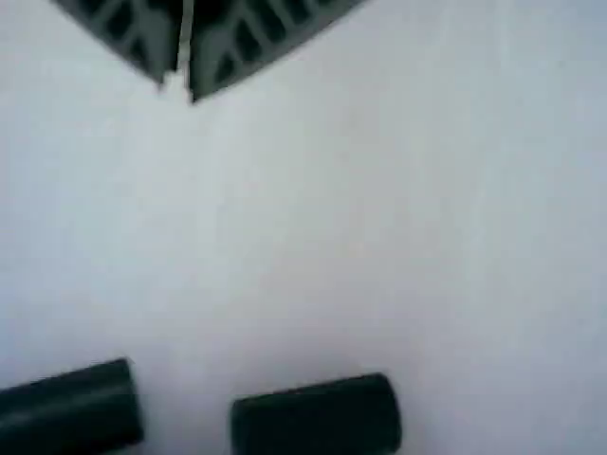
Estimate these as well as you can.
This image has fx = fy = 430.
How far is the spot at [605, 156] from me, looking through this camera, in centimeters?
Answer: I'd estimate 20.7 cm.
